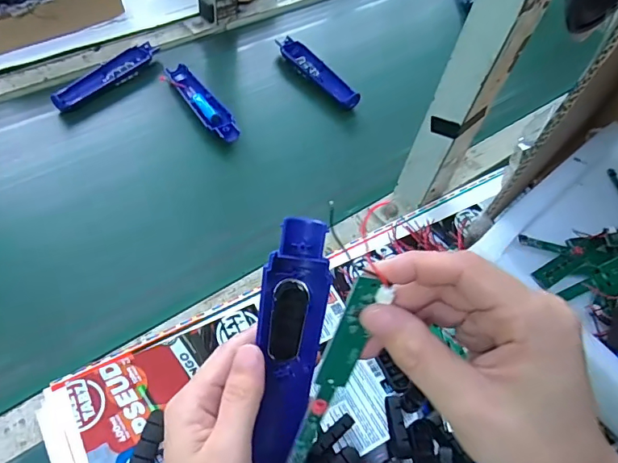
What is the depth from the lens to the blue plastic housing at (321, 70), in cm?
68.2
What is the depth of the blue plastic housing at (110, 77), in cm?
64.9
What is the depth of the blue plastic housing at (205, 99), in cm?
62.4
